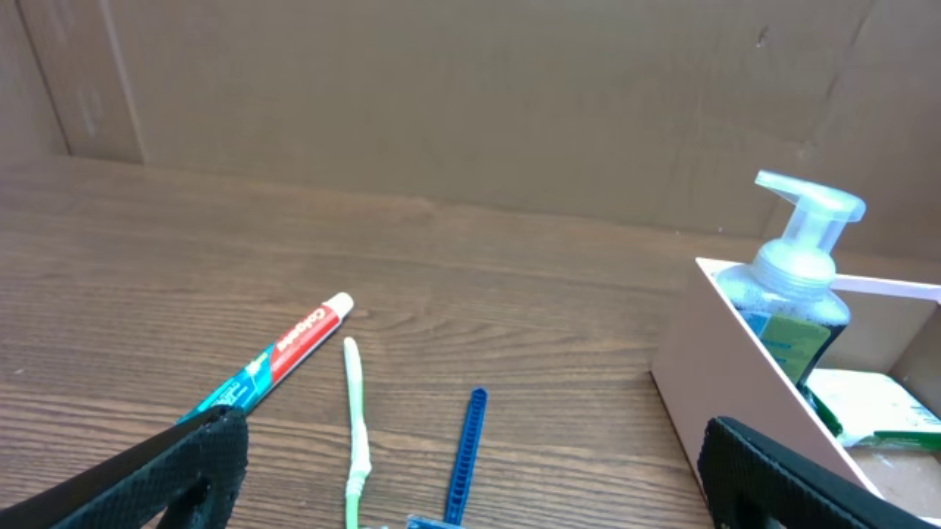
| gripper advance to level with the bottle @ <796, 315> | 173 mm. |
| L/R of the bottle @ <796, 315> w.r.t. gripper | Right. |
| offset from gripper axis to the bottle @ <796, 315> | Right: 196 mm, down: 80 mm. |
